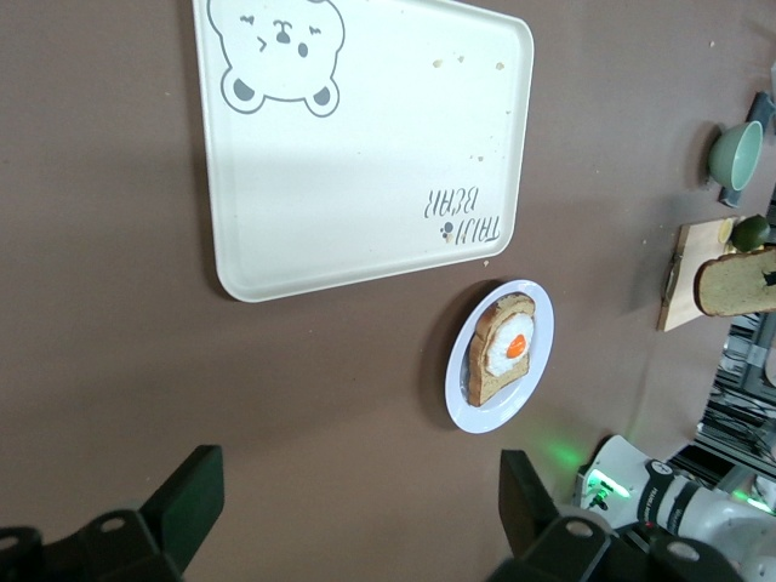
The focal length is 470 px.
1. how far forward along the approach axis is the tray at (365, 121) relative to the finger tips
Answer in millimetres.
291 mm ahead.
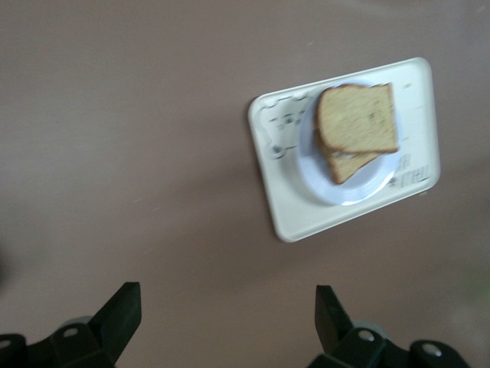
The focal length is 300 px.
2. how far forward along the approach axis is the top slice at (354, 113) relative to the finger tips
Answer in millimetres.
316 mm ahead.
